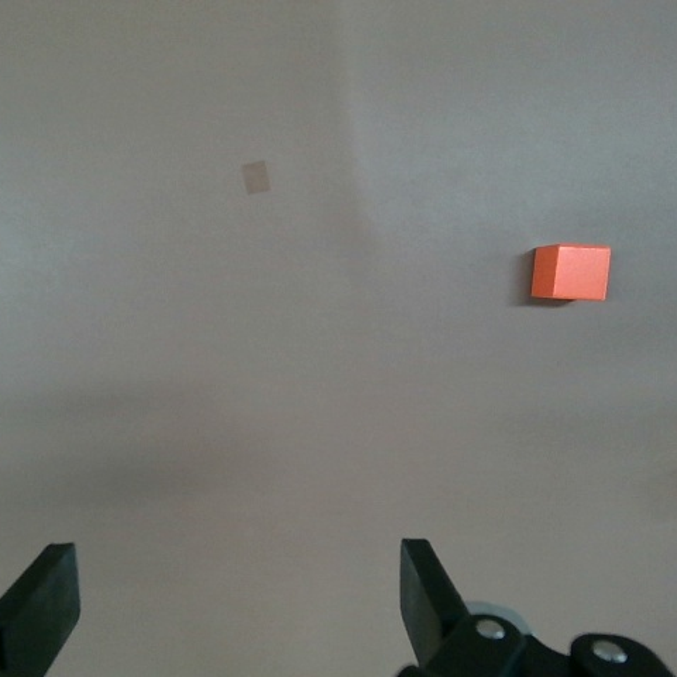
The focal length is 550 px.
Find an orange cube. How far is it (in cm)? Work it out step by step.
Position in the image: (571, 271)
Edges: (571, 244), (571, 299)
Span in pixels = 299 − 244 = 55 px
Real span ≈ 5.0 cm
Depth = focal length × real span / span in pixels = 550 × 5.0 / 55 = 50.0 cm
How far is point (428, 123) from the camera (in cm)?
52.8
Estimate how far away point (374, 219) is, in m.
0.54
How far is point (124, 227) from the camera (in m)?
0.55
